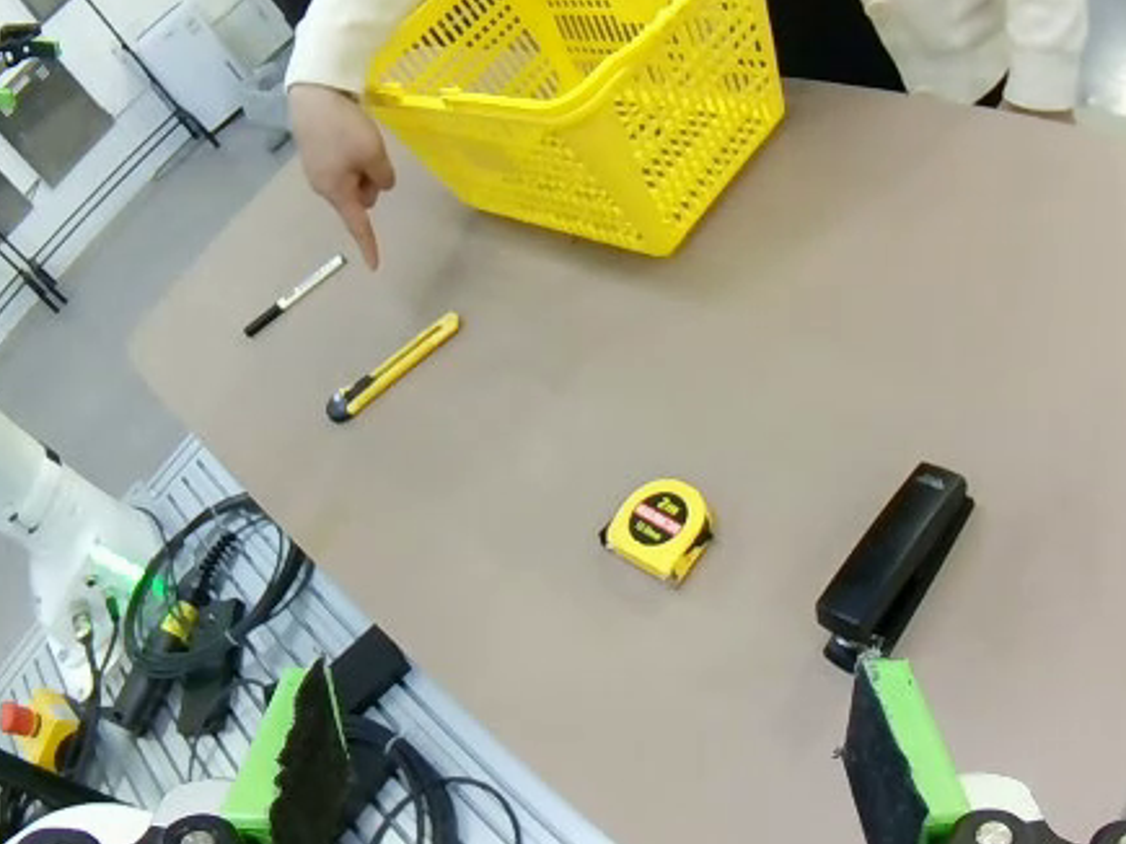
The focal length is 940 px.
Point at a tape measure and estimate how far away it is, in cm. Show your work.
Pixel: (661, 529)
Endpoints: (636, 565), (691, 487)
Size in pixels = sqrt((691 - 636)^2 + (565 - 487)^2) = 95 px
Physical size ≈ 5.9 cm
Distance from the camera = focal length * physical size / size in pixels = 940 * 5.9 / 95 = 58.4 cm
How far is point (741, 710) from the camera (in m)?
0.495
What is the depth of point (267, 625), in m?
0.913
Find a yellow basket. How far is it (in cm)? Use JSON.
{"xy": [614, 89], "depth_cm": 60.0}
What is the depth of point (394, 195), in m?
1.021
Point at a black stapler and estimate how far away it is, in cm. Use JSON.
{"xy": [868, 607], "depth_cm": 44.9}
